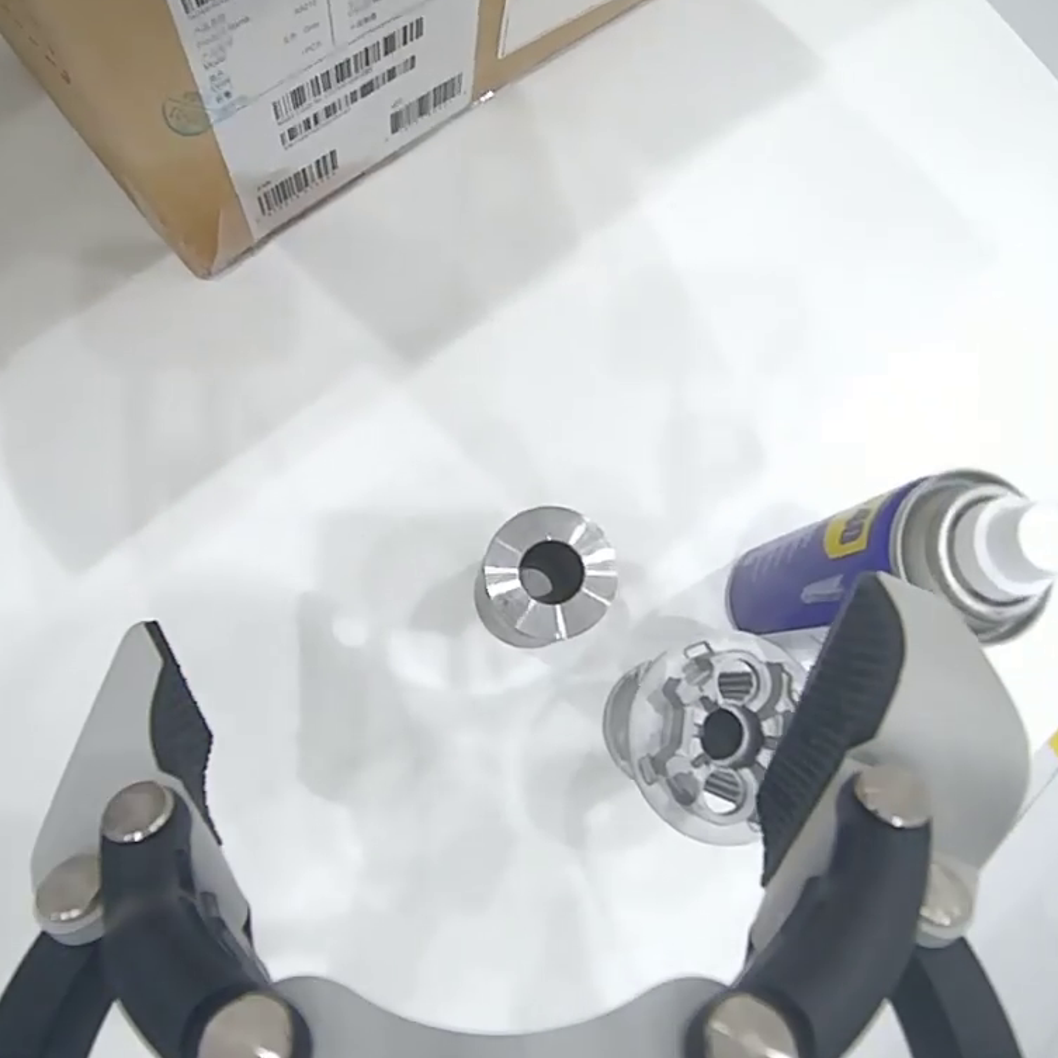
Question: How far is the box at x=253, y=6 to the metal cylinder at x=547, y=578? Reply in plain English.
Answer: About 6.7 in, straight-line.

Question: will need to grip the metal cylinder at x=547, y=578, how wide is it
Reply in plain English.
Answer: Somewhere near 1.6 in.

